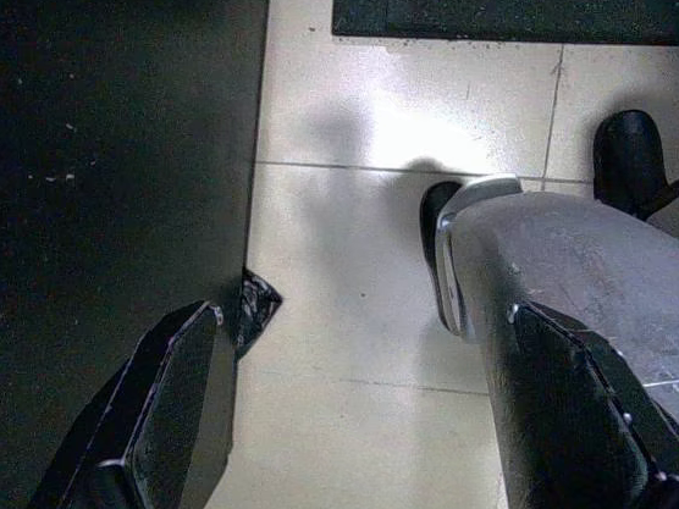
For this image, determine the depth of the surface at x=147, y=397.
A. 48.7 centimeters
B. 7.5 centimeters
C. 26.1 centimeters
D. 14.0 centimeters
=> B.
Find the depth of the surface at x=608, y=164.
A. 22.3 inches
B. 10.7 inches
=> A.
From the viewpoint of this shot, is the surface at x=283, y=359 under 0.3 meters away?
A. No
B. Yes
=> A.
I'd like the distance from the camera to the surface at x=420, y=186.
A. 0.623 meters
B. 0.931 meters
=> A.
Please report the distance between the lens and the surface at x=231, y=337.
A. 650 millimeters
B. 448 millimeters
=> A.
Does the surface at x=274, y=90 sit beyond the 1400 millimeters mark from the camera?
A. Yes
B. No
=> B.
